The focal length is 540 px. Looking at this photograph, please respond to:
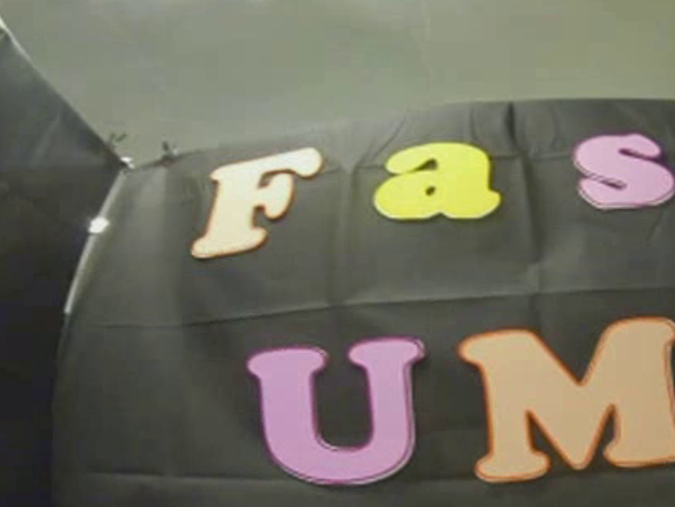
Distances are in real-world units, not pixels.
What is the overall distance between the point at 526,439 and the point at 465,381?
0.467 ft

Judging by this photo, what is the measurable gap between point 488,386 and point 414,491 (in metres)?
0.222

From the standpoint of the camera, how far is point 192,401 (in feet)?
2.988

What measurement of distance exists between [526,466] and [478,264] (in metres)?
0.389

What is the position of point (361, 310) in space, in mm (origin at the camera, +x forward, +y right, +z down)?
(894, 41, 111)

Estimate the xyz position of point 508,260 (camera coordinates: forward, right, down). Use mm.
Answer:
(850, 285, 9)

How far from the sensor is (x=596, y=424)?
682mm

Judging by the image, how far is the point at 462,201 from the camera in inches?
37.15

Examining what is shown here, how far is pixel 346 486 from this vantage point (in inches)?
30.03

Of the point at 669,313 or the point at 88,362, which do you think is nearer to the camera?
the point at 669,313

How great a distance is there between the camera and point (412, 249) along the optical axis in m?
0.920

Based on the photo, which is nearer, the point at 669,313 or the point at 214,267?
the point at 669,313

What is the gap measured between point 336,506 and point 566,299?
21.17 inches

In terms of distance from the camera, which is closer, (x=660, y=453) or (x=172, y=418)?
(x=660, y=453)

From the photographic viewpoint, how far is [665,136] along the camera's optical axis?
0.865 meters

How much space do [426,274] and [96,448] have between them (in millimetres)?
754

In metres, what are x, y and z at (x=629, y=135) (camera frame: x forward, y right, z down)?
(0.889, 0.535, -0.293)

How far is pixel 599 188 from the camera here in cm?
86.4

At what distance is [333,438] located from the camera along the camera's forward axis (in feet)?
2.649

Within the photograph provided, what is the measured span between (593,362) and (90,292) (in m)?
1.036

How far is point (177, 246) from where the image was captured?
1.090 meters
